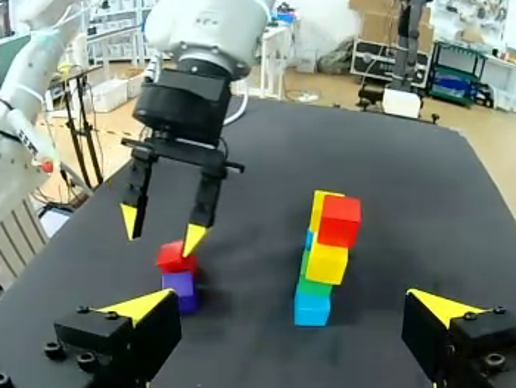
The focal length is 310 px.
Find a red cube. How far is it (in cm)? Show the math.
Position in the image: (341, 219)
Edges: (335, 245), (345, 196)
Span in the image = √((345 - 335)² + (245 - 196)²) = 50 px
True span ≈ 4.0 cm
Depth = focal length · true span / span in the image = 310 · 4.0 / 50 = 24.8 cm
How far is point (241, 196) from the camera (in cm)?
43.9
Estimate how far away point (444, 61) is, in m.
3.769
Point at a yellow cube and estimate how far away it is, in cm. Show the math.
Position in the image: (328, 263)
Edges: (309, 260), (345, 268)
Span in the image = √((345 - 309)² + (268 - 260)²) = 37 px
True span ≈ 3.0 cm
Depth = focal length · true span / span in the image = 310 · 3.0 / 37 = 25.1 cm
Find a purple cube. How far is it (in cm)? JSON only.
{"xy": [177, 281], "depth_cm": 27.2}
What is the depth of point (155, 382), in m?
0.208
